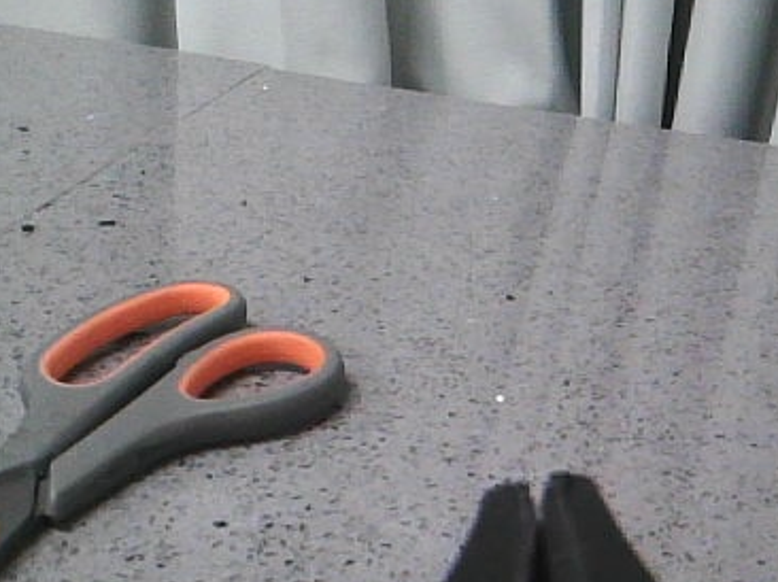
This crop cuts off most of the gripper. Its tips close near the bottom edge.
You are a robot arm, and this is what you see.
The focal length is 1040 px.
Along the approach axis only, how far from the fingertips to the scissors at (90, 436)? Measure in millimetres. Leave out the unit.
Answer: 128
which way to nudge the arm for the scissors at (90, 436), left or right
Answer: left
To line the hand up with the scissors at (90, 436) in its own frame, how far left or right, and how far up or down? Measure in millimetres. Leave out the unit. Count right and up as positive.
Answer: [-109, -55]
